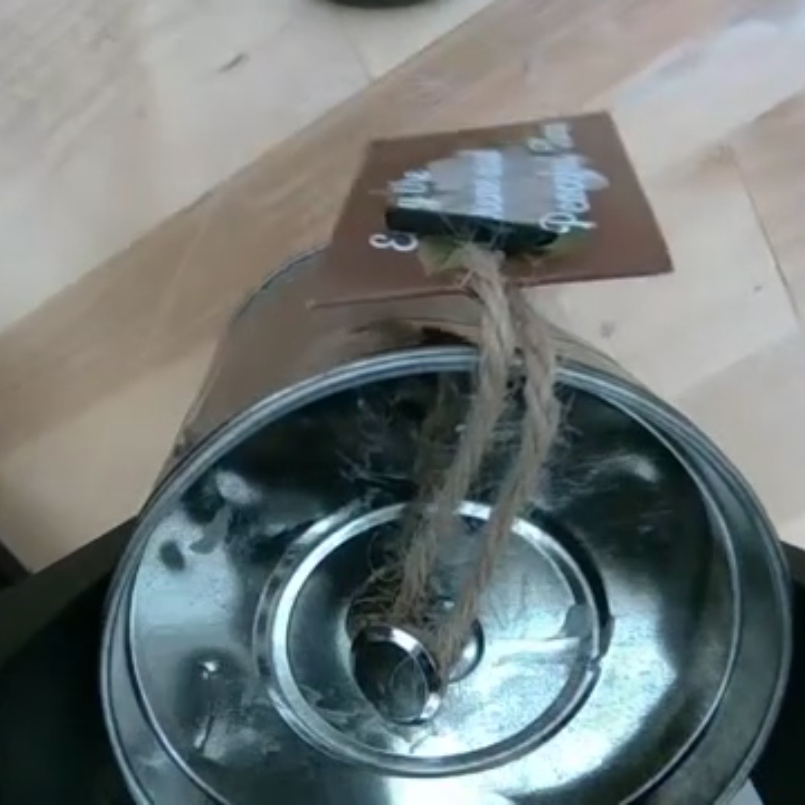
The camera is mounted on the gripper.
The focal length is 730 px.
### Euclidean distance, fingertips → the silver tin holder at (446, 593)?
About 38 mm

